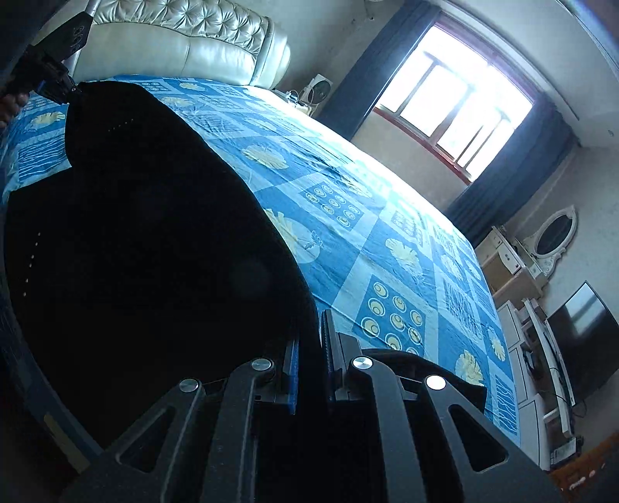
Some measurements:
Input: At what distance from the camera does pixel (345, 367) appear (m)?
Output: 0.08 m
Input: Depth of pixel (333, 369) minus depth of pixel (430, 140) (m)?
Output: -2.46 m
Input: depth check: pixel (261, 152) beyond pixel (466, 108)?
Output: nope
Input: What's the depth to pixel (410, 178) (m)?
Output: 2.75 m
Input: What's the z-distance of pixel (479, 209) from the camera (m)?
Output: 2.41 m
